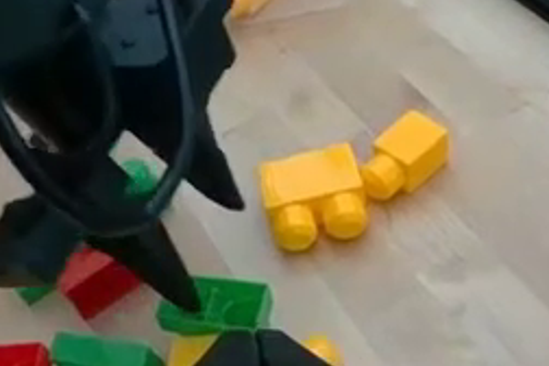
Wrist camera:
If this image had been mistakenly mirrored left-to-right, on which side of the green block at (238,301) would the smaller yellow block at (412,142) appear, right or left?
Left
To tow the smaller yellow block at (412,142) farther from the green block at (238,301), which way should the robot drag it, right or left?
Right
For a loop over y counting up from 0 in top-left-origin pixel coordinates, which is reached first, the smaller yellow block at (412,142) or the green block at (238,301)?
The smaller yellow block
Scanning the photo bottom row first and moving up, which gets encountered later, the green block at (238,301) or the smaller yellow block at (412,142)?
The smaller yellow block
